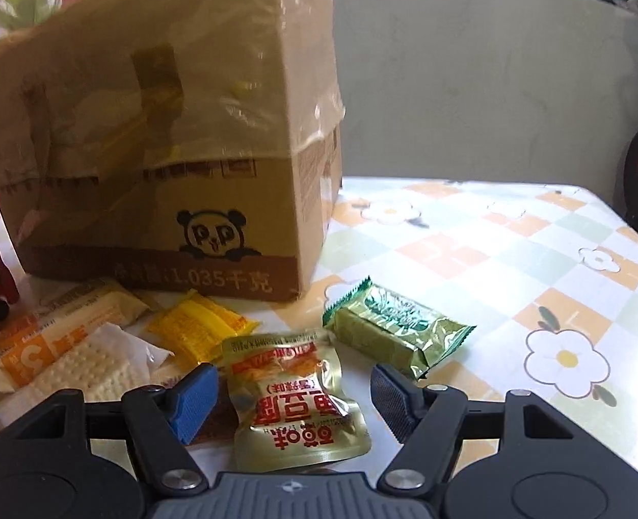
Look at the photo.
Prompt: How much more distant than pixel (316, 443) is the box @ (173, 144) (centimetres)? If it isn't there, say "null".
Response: approximately 5.0 cm

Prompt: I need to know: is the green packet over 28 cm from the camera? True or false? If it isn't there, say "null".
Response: false

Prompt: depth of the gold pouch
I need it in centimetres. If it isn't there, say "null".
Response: approximately 15.8 cm

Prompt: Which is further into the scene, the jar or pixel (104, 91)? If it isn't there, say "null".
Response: null

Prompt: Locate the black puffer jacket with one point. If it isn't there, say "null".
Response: null

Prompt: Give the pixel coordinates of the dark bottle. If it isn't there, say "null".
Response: null

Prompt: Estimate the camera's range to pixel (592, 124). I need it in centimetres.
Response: approximately 117.4 cm

